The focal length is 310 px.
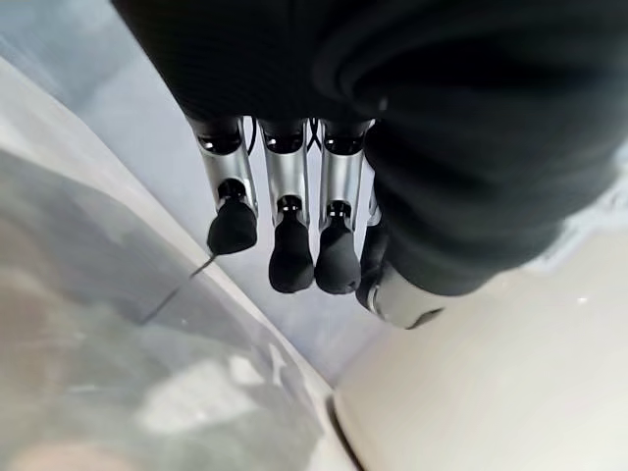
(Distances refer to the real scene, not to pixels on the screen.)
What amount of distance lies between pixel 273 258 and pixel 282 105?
0.232 ft

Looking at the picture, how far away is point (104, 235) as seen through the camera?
11.2 cm

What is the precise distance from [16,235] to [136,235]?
0.200 feet

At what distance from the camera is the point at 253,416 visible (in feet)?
0.33

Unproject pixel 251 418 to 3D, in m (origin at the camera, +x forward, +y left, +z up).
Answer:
(0.099, 0.022, -0.053)

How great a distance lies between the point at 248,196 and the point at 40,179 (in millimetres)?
70

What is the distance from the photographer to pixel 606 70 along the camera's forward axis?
0.04 meters

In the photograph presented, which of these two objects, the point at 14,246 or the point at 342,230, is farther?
the point at 342,230

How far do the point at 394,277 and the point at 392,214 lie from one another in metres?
0.03

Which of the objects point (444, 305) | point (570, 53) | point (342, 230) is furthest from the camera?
point (342, 230)

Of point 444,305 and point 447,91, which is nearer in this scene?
point 447,91

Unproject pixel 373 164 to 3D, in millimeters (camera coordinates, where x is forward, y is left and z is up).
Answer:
(67, -11, 20)

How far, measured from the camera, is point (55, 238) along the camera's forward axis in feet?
0.29

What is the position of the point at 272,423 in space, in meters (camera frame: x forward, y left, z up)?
(0.108, 0.017, -0.059)

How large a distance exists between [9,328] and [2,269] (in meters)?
0.02

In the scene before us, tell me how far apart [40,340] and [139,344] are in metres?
0.03

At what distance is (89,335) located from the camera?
71 millimetres

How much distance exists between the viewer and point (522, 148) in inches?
1.84

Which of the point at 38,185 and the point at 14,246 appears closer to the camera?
the point at 14,246

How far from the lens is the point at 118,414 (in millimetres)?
61

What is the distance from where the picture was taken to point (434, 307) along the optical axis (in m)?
0.09

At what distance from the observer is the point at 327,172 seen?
0.406 ft

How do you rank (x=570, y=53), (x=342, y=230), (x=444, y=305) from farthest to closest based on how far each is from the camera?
(x=342, y=230), (x=444, y=305), (x=570, y=53)
